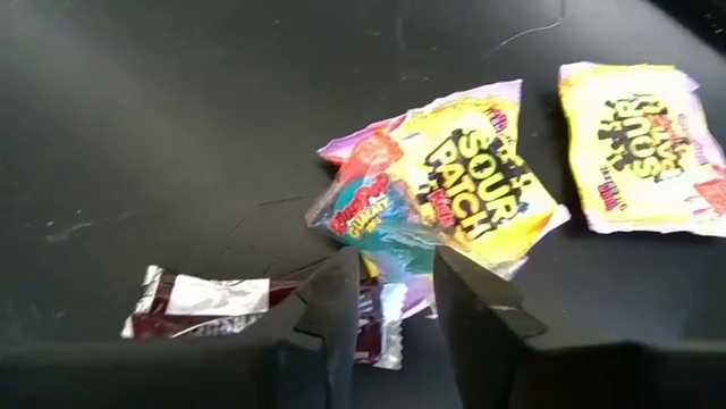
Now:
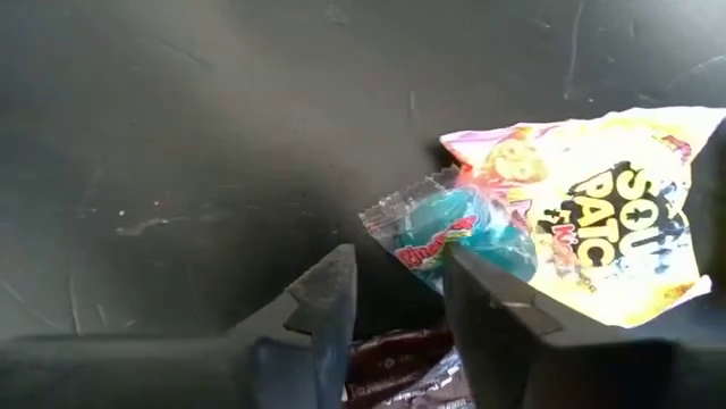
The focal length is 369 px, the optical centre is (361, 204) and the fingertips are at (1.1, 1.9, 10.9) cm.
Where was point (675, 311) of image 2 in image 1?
[543, 241]
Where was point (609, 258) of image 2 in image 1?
[476, 206]
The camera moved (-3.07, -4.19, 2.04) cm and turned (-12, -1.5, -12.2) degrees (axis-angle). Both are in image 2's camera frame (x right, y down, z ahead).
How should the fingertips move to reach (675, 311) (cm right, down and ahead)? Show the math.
In image 1: (543, 241)
Lens distortion: small
Corrected for the turn = (543, 241) rotated by (12, 1.5, 12.2) degrees = (549, 203)
Shift in x = 549 - 675 = -126 px
Pixels from centre = 549 - 361 = 188 px
Depth = (focal length * move right - pixels from centre * move ahead) / shift = (369 * (-3.07) - 188 * 2.04) / (-126) = (-1132.83 - 383.52) / (-126) = -1516.35 / (-126) = 12.0 cm
Right of the camera ≈ 10.4 cm
Down from the camera ≈ 3.5 cm
From the fingertips = (right, down, depth) - fingertips = (10.4, 3.5, 12.0) - (1.1, 1.9, 10.9) = (9.3, 1.6, 1.1) cm
Would closing now pinch that exact spot? no
